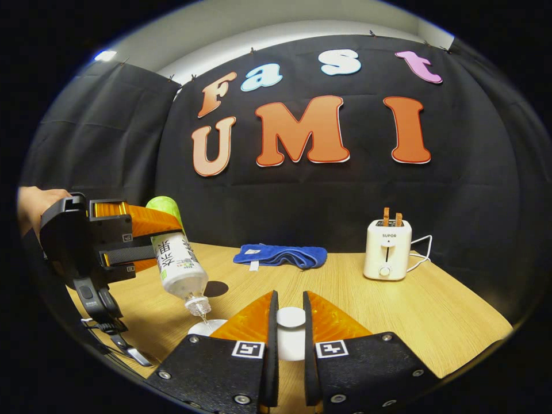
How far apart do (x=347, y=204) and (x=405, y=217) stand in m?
0.208

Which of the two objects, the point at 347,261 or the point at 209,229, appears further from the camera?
the point at 209,229

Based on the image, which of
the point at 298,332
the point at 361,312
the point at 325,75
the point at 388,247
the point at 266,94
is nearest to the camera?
the point at 298,332

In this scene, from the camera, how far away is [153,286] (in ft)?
1.275

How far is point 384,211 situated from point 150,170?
1.234 meters

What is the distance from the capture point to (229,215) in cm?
76.6

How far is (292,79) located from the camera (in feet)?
2.069

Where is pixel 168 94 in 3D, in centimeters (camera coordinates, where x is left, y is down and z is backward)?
(91.1, -105.9, -102.4)

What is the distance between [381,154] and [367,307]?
0.501m

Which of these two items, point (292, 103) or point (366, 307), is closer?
point (366, 307)

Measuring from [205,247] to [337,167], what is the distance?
0.684m

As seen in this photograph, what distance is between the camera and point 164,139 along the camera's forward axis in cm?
99.2

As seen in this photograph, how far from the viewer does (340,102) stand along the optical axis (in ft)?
1.770

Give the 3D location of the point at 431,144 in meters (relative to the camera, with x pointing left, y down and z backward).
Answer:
(-0.504, -0.241, -0.402)

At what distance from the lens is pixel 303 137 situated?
0.607m

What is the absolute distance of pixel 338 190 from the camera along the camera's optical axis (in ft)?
1.897

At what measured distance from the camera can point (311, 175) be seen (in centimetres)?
61.1

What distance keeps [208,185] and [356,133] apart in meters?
0.667

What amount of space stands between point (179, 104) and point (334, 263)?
1476mm

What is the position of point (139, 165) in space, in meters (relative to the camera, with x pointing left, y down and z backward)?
(0.838, -0.292, -0.857)

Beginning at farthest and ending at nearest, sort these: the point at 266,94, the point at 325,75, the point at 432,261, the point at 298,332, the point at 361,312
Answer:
1. the point at 266,94
2. the point at 325,75
3. the point at 432,261
4. the point at 361,312
5. the point at 298,332

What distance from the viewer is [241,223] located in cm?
74.7

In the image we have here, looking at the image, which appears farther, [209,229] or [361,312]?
[209,229]
